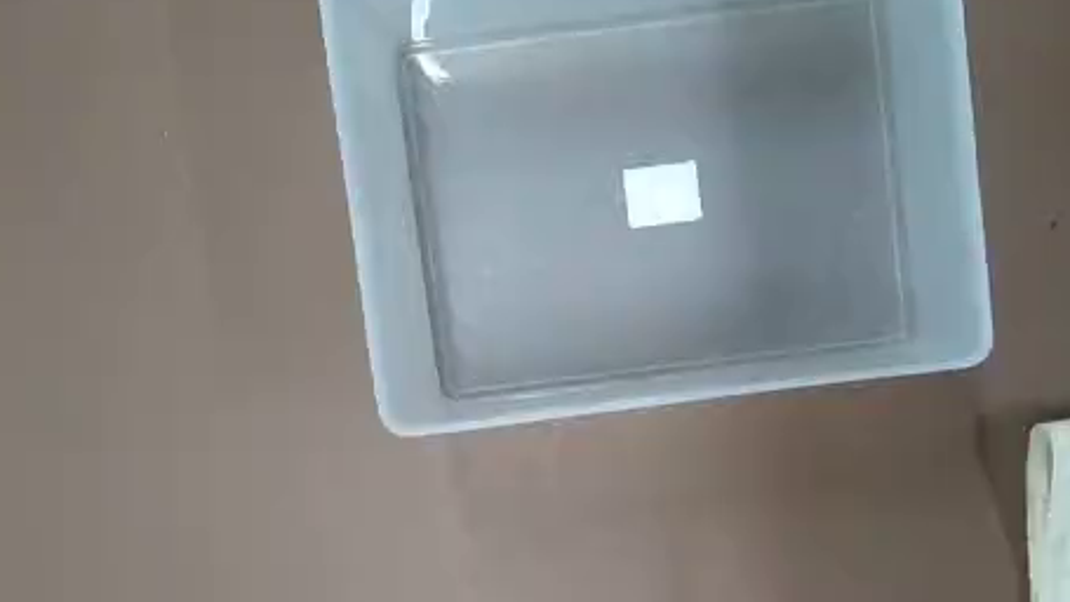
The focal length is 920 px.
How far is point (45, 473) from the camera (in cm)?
58.4
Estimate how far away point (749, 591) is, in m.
0.59
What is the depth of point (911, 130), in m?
0.54
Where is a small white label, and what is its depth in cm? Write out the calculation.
Pixel: (661, 191)
Edges: (627, 199), (697, 190)
Apparent span = √((697 − 627)² + (199 − 190)²) = 71 px
Physical span ≈ 4.4 cm
Distance = focal length × physical span ÷ apparent span = 920 × 4.4 ÷ 71 = 57.0 cm
